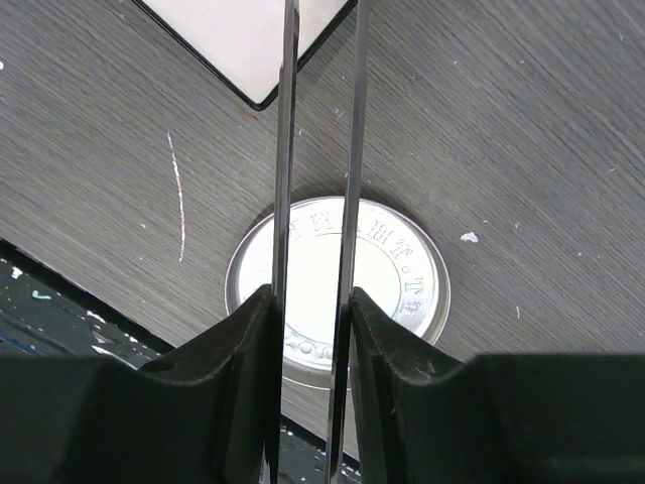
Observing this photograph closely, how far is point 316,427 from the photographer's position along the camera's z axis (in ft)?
1.01

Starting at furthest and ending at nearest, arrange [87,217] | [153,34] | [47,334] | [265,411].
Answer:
1. [47,334]
2. [87,217]
3. [153,34]
4. [265,411]

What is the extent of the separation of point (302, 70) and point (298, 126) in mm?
28

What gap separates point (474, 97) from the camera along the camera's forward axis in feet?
0.67

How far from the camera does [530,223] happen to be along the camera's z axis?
0.23 m

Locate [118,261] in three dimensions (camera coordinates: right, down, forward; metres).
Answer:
(-0.128, 0.010, 0.255)

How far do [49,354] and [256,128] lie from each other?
0.761ft

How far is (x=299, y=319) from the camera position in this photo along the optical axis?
264 millimetres

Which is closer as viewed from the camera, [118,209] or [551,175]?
[551,175]

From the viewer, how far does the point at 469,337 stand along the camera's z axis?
0.27 m

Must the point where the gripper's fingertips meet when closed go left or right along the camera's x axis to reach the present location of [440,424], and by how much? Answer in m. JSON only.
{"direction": "right", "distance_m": 0.016}

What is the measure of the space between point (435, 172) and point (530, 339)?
0.445 ft

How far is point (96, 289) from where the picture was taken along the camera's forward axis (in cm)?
26.5

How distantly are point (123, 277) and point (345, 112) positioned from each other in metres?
0.18

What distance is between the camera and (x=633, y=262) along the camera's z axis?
237 mm

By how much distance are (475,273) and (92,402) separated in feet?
0.80

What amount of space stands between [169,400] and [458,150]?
0.673 ft

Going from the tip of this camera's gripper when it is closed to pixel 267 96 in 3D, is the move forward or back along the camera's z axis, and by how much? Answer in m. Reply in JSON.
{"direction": "forward", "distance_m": 0.033}

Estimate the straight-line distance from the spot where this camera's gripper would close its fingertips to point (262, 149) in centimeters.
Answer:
10.5

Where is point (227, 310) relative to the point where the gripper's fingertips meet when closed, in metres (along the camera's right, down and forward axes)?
(-0.054, 0.022, 0.100)

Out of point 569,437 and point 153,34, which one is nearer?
point 569,437

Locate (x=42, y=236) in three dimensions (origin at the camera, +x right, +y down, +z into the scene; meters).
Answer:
(-0.175, -0.006, 0.250)

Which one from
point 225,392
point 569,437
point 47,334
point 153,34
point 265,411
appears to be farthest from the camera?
point 47,334

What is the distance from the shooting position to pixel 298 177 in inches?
8.89

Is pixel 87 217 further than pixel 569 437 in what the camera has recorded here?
Yes

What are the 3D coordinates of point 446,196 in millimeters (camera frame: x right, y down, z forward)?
(74, -29, 226)

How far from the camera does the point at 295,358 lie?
0.907 feet
